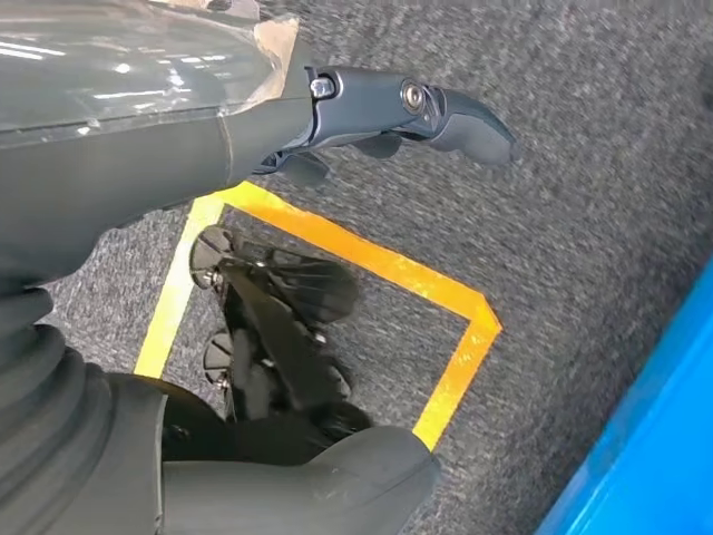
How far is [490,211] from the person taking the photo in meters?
0.276

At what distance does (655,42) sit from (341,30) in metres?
0.165

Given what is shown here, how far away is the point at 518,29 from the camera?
24.9 cm

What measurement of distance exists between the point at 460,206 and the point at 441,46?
88mm

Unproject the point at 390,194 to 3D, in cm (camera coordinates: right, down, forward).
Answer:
(2.0, -4.2, 27.9)

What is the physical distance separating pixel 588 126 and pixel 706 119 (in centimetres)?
6.4

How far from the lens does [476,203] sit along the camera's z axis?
0.276 meters

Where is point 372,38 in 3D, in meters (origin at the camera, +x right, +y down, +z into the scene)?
(0.009, -0.122, 0.257)

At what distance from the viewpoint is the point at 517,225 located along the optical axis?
0.276m

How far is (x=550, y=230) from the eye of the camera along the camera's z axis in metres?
0.274

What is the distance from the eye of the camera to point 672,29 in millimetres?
236

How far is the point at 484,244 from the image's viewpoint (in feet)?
0.925

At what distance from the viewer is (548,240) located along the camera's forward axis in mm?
276
